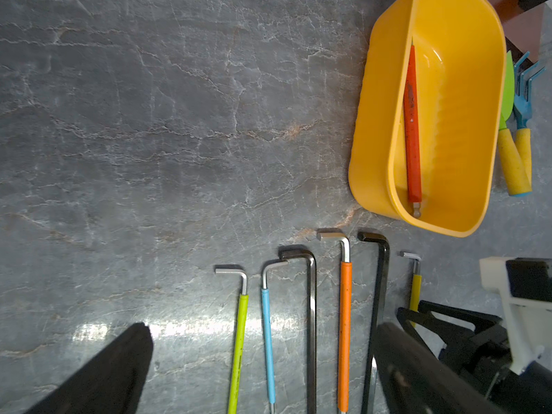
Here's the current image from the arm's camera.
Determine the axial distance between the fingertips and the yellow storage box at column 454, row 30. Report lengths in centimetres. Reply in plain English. The remaining forward travel before the fingers are even with the yellow storage box at column 454, row 30 is 27.9 cm.
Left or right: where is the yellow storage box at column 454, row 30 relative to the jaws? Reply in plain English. Aligning the TCP with the yellow storage box at column 454, row 30 requires a shift to the right.
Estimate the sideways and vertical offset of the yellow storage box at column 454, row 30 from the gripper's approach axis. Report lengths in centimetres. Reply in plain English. The sideways and vertical offset from the gripper's axis to the yellow storage box at column 454, row 30 is 23.7 cm to the right and 13.4 cm up.
